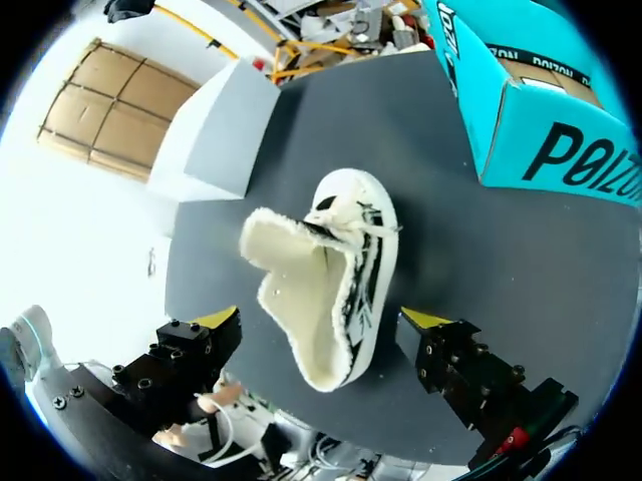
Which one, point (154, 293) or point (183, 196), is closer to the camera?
point (183, 196)

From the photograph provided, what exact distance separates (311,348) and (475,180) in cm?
27.1

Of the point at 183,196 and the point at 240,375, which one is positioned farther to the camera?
the point at 183,196

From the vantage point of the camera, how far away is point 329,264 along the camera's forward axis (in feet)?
0.732

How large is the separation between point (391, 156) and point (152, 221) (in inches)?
58.75

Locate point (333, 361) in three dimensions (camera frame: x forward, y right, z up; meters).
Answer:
(0.210, 0.014, -0.138)

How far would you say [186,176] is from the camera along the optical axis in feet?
0.976

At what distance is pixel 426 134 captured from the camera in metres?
0.233

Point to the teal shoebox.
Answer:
(532, 119)

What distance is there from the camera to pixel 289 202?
33.2cm

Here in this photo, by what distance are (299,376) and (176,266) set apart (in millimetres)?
513

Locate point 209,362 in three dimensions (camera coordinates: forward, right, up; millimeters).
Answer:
(68, -47, -52)

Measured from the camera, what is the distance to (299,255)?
0.666 ft

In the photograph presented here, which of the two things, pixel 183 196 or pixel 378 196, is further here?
pixel 183 196

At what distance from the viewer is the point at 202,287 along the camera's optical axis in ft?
1.427

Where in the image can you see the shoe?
(337, 281)

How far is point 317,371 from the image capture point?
209 mm

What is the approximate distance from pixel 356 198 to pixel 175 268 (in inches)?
24.25

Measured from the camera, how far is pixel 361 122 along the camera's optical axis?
28.9 cm
